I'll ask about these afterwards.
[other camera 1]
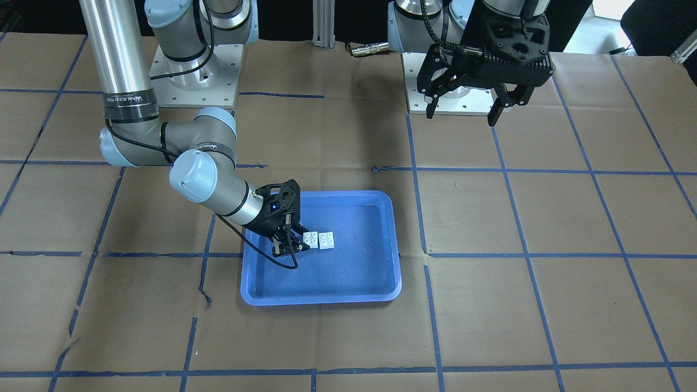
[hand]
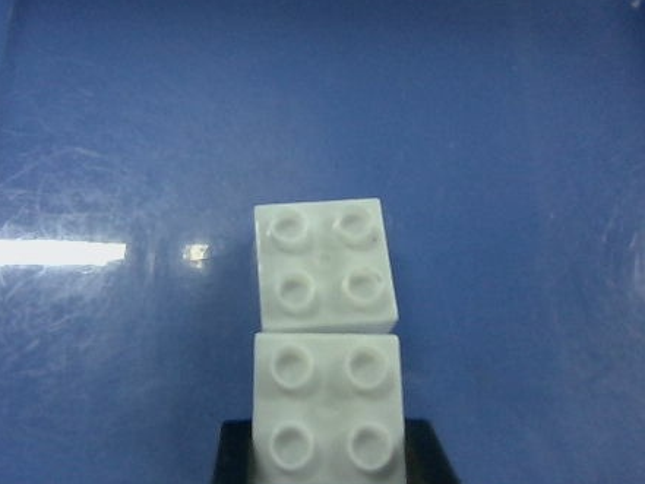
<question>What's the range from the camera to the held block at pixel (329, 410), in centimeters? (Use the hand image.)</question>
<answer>14.4</answer>
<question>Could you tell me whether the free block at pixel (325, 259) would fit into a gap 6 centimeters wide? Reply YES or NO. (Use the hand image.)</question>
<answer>YES</answer>
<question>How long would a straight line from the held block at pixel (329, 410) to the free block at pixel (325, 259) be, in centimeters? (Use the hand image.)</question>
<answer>3.7</answer>
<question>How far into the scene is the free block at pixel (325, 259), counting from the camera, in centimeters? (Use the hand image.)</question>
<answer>16.4</answer>
